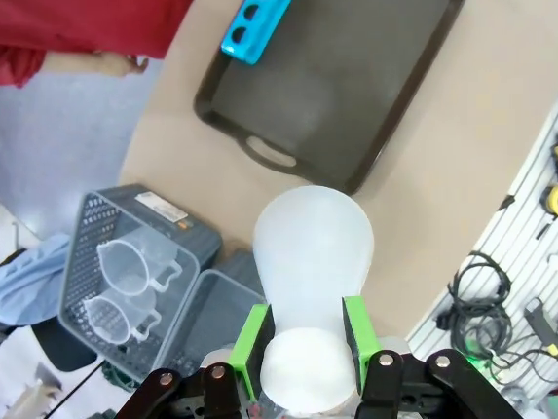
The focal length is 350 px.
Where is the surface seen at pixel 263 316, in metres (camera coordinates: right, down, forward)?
(-0.006, 0.043, 0.139)

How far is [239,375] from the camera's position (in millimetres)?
109

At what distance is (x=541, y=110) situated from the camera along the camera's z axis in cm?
44.1

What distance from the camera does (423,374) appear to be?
0.096 m

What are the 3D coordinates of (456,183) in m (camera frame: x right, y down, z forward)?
(0.275, -0.042, 0.502)

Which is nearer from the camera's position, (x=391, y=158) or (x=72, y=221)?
(x=391, y=158)

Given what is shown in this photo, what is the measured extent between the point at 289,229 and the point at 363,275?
0.161 feet

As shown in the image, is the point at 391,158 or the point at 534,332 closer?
the point at 391,158

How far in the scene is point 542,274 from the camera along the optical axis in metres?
0.623

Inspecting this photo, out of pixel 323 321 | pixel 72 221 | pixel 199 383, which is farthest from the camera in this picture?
pixel 72 221

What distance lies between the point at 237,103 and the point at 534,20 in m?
0.515

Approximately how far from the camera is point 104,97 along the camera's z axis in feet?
5.151

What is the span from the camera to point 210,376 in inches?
4.01

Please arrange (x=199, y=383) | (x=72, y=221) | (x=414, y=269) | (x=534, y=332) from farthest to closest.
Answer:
(x=72, y=221), (x=534, y=332), (x=414, y=269), (x=199, y=383)

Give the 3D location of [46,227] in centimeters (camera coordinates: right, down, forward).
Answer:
(-144.0, 9.8, 186.2)

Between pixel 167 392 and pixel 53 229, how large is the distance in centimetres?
221.0

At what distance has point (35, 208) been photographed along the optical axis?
6.051 feet

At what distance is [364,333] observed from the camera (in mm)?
119

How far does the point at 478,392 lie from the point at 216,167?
531 millimetres

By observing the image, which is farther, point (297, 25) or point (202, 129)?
point (202, 129)

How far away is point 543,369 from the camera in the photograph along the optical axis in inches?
25.51

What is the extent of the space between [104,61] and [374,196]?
57.1 cm

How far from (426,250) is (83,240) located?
1.881 ft
